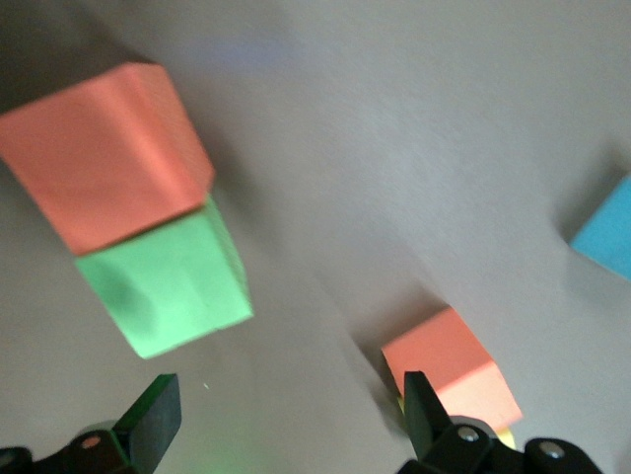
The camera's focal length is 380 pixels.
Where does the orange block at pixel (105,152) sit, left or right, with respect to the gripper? Easy: left.
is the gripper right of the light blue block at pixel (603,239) no
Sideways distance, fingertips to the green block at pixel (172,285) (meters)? For the green block at pixel (172,285): 0.056m to the left.
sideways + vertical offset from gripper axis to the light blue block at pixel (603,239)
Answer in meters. To line the gripper up with the light blue block at pixel (603,239) in its own frame, it should move 0.204m to the right and 0.048m up.
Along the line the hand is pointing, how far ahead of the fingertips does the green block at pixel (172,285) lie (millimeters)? 16mm along the approach axis.
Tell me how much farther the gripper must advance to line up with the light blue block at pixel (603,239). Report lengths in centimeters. 9.4cm ahead.
